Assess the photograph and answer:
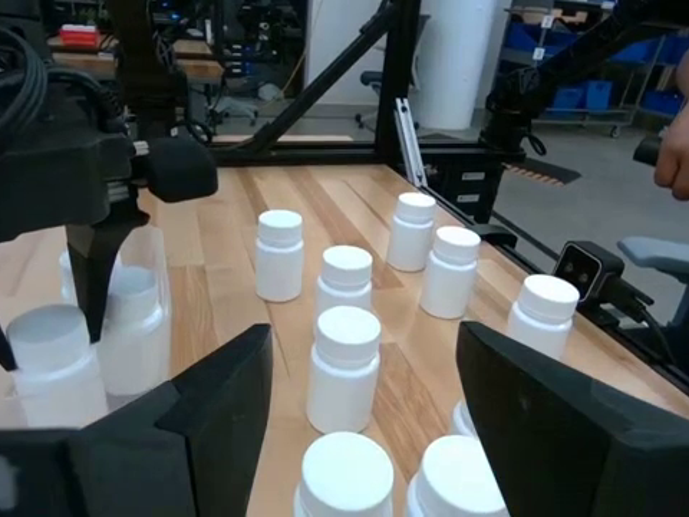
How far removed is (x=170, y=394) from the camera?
6.9 cm

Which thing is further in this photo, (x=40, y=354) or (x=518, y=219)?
(x=518, y=219)

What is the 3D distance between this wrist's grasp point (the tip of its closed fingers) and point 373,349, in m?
0.148

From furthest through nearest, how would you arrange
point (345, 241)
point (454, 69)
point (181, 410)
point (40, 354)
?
point (454, 69) > point (345, 241) > point (40, 354) > point (181, 410)

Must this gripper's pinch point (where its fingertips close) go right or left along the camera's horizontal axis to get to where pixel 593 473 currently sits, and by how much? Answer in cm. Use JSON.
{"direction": "right", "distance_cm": 2.6}

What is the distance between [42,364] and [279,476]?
0.436 ft

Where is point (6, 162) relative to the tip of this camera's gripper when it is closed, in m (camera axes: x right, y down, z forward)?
(-0.114, -0.051, 0.034)

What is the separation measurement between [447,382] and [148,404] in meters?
0.287

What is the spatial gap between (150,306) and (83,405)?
0.063m

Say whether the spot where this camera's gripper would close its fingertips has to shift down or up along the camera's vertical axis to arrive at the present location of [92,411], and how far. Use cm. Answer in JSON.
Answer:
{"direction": "down", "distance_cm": 6.3}

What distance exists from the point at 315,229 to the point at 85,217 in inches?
14.88

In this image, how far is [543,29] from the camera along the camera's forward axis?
4.057m

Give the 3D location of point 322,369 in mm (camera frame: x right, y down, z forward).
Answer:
(-13, 62, 258)

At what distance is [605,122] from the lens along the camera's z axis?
206.67 inches

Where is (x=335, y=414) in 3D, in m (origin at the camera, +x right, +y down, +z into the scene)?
(-0.006, 0.090, 0.267)

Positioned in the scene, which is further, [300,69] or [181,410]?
[300,69]

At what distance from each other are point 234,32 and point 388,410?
342.3cm

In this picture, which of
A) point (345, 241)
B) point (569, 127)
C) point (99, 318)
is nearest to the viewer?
point (99, 318)

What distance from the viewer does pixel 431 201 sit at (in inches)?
17.64

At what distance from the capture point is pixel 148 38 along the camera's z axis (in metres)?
0.528

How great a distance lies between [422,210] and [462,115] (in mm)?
4424

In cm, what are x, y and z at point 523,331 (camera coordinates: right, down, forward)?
(12.2, 5.0, 32.1)

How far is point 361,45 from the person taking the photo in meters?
0.701

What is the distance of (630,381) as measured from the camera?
0.348 m

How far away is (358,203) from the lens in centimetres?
62.2

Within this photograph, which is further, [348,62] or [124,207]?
[348,62]

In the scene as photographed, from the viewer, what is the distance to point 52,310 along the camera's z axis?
0.768 feet
